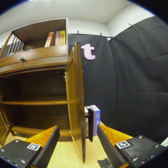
- Let me know the depth of the knob located at [21, 58]. Roughly is fine. Don't use digits.
- thirty-eight centimetres
- Okay, the spot at [116, 64] versus the spot at [74, 48]: which one's closer to the camera?
- the spot at [74, 48]
- Could you tell me how far apart the spot at [31, 33] and the knob located at [21, 58] really are? Roughly is fine. Don't use digits.
- fifty-six centimetres
- Quick one: depth of the spot at [103, 36]? Roughly is fine. Don't use digits.
- one hundred fourteen centimetres
- Report the point-to-point distance between the spot at [103, 36] and the spot at [116, 64]. Roughly is fine. Don't use digits.
- sixty-two centimetres
- Is the spot at [122, 90] set back farther from the camera than the spot at [31, 33]? Reply YES or NO.
- YES
- the camera and the spot at [29, 83] less than 30 centimetres apart? Reply YES or NO.
- NO
